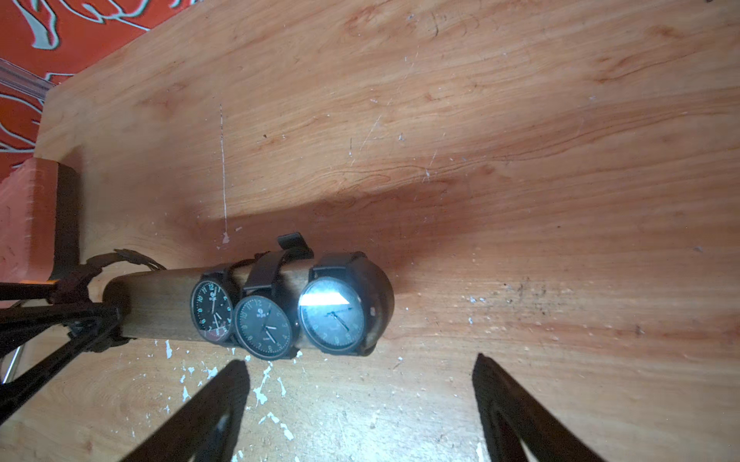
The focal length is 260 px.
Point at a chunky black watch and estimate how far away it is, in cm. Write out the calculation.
Location: (214, 295)
Opposite edges: (206, 339), (227, 263)
Size in pixels = √((227 - 206)² + (339 - 263)²) = 79 px
Physical size ≈ 5.0 cm
Distance from the camera = focal length × physical size / size in pixels = 260 × 5.0 / 79 = 16.5 cm
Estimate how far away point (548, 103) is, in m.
0.20
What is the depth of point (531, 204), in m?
0.19
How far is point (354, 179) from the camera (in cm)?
24.9
